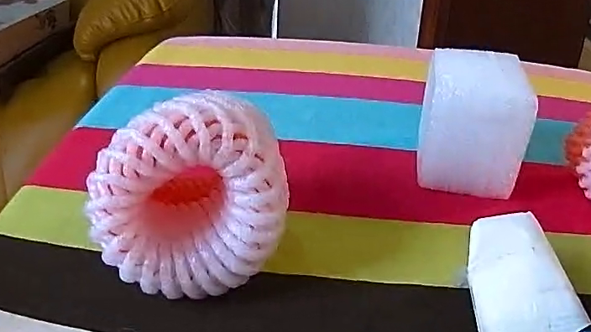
**Which side of centre would the white foam block at (480,106) appear on in a copy of this photo wrongly mirrored left-to-right twice, right or left?**
right

**Imagine arms parked at each side of the frame. Which arm, left or right, would need to stretch more to reach the white foam block at (480,106)?**
left

